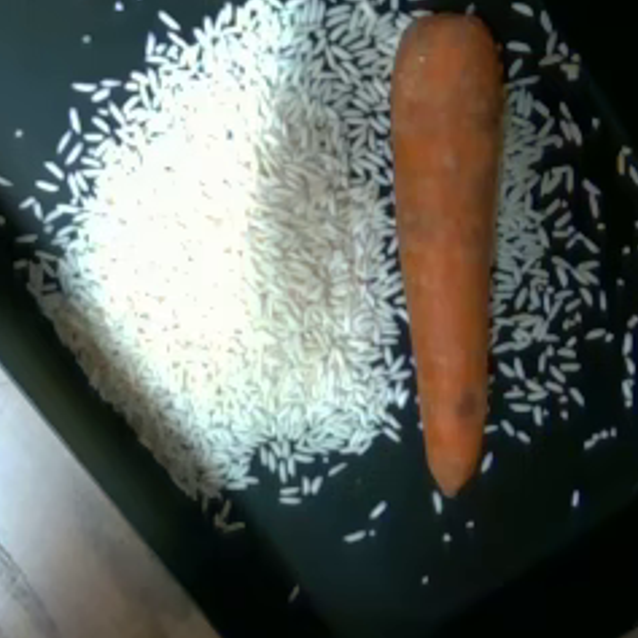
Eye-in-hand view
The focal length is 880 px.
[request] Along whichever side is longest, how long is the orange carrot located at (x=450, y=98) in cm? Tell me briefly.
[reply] 12.5 cm, roughly.
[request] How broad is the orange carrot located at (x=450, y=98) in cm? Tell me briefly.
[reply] Close to 2.4 cm.
